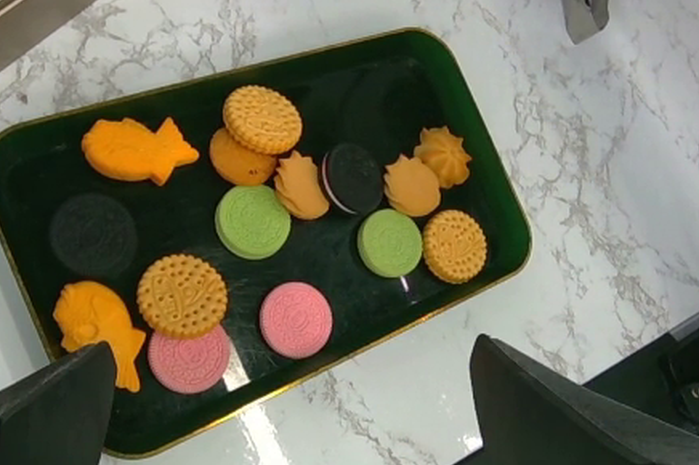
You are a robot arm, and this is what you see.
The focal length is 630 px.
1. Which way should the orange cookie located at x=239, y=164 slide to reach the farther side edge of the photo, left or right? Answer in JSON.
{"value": "right"}
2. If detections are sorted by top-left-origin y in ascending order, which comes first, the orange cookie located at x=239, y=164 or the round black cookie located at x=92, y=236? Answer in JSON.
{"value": "the orange cookie"}
